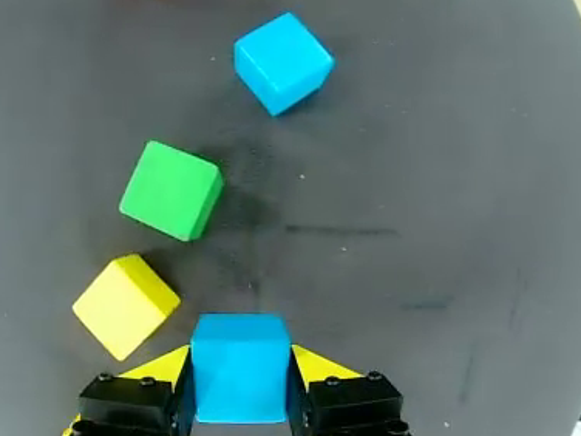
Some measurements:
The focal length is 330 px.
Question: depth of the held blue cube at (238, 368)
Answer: ~3.4 in

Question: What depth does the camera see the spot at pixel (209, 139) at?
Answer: ~5.7 in

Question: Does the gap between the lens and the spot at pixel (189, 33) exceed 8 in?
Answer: no

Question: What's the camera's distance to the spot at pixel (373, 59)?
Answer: ~6.2 in

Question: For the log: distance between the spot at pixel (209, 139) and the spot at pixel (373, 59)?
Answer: ~3.8 in

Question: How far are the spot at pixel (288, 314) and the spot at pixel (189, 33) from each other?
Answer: ~5.9 in

